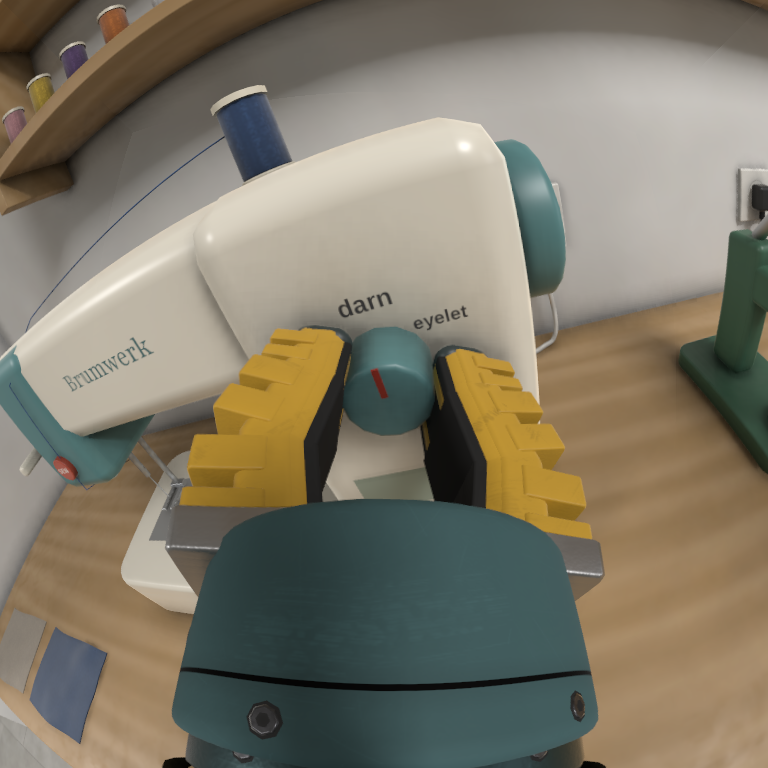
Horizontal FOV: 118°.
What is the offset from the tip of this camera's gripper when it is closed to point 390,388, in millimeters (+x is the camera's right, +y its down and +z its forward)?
(1, -3, -8)

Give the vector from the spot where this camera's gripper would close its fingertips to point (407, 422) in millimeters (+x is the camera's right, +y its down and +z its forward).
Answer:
(6, 8, 0)

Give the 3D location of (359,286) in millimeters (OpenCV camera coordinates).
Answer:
(-8, -31, 114)

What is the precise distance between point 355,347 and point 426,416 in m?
0.03

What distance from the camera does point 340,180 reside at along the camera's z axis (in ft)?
0.32

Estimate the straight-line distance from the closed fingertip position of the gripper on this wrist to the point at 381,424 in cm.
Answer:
0.9

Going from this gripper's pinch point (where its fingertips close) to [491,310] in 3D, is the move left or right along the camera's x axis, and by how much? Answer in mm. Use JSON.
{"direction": "right", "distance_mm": 34}

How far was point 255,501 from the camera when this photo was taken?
0.197 feet

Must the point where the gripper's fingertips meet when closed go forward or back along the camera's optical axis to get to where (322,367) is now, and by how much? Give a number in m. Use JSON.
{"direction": "back", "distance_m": 0.022}

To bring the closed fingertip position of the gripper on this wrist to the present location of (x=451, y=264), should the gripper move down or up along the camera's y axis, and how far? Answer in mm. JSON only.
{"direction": "up", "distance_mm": 41}

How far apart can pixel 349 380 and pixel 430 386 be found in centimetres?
2.4

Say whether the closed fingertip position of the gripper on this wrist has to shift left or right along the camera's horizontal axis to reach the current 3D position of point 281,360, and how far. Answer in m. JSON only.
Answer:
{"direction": "left", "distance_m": 0.028}

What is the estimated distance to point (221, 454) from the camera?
0.07 meters

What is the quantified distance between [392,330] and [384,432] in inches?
1.31

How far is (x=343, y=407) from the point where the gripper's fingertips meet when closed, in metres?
0.01

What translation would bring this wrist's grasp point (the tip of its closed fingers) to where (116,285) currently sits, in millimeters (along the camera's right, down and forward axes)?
(-119, -47, 12)

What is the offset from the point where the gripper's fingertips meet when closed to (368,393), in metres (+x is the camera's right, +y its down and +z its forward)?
(-0.006, -0.001, -0.007)

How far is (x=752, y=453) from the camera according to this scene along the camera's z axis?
22.2cm

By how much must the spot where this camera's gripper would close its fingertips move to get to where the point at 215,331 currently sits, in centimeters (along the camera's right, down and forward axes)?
(-7.0, -2.5, 2.3)

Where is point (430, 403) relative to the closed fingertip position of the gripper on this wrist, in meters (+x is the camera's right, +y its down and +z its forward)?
(0.013, 0.002, -0.005)
